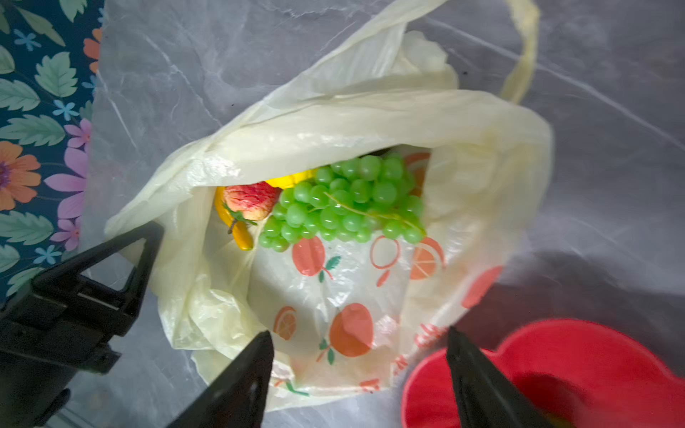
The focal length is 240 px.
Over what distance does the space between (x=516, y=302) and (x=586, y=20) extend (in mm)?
219

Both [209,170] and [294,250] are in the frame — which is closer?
[209,170]

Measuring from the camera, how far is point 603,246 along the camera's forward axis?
18.0 centimetres

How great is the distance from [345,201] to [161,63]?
390 millimetres

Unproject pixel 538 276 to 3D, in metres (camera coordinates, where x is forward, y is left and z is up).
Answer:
(0.193, -0.149, -0.051)

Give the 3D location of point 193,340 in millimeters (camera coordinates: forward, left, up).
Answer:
(231, 154, -118)

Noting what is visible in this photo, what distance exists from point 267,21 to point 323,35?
0.085 metres

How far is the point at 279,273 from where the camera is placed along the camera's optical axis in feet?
0.892

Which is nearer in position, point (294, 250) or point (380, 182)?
point (380, 182)

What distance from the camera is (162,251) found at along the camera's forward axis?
229mm

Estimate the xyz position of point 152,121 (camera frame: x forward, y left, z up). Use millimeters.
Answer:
(364, 304, 125)

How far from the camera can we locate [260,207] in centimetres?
24.1

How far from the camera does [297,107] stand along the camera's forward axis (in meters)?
0.149

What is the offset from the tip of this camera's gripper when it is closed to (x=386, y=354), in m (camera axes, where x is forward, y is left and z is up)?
(0.102, -0.027, -0.060)

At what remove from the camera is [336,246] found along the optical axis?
0.822 ft

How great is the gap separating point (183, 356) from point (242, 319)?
153mm

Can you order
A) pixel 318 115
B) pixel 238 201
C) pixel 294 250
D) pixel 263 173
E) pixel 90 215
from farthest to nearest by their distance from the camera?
pixel 90 215 → pixel 294 250 → pixel 238 201 → pixel 263 173 → pixel 318 115

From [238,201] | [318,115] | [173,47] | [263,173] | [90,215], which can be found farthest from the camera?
[90,215]

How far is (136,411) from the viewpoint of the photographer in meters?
0.340

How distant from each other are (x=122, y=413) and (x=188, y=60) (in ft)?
1.598

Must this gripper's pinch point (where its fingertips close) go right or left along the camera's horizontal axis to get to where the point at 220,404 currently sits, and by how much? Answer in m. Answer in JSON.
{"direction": "left", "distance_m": 0.037}

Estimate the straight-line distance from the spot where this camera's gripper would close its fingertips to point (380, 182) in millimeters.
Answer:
118

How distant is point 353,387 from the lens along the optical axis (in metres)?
0.194

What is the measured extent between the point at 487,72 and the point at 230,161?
8.86 inches

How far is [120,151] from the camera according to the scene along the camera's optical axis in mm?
387

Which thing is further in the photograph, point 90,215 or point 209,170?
point 90,215

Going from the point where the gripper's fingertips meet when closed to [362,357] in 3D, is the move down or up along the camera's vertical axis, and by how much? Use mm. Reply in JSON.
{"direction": "down", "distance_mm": 69}
